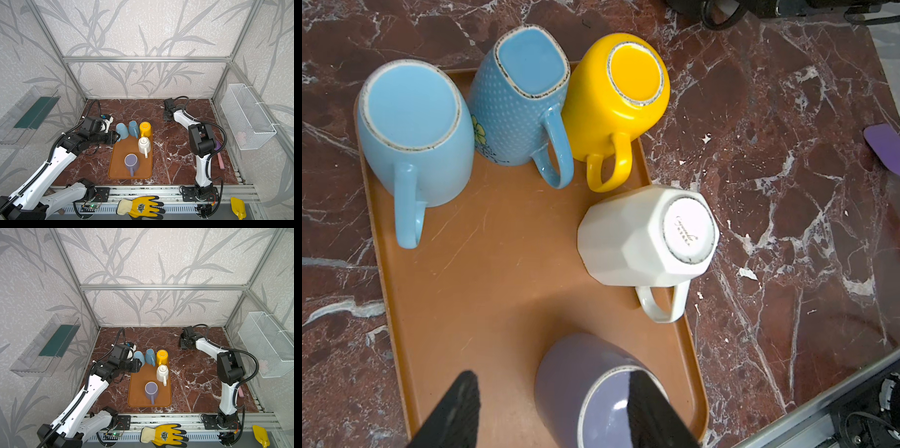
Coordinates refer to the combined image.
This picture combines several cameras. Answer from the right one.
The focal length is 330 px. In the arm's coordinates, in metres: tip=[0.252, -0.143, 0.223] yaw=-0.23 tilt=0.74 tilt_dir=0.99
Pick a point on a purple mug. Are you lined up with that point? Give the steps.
Purple mug: pixel (589, 398)
Where the gripper would land if lowered straight down: (477, 318)
Gap right in the picture ≈ 0.068 m
Gap up in the picture ≈ -0.043 m
Picture right, in the arm's axes = (cos(yaw), sin(yaw)) = (cos(-0.23), sin(-0.23)) = (0.974, -0.228)
Picture up, in the arm's axes = (-sin(yaw), cos(yaw)) = (0.228, 0.974)
Move = gap right × picture right + gap up × picture up = 0.068 × (0.974, -0.228) + (-0.043) × (0.228, 0.974) = (0.056, -0.057) m
Target = tip + move = (0.252, -0.143) + (0.056, -0.057) = (0.308, -0.200) m
Distance to move = √(0.056² + (-0.057)²) = 0.080 m
Lined up (within 0.02 m)? 0.080 ≥ 0.02, so no
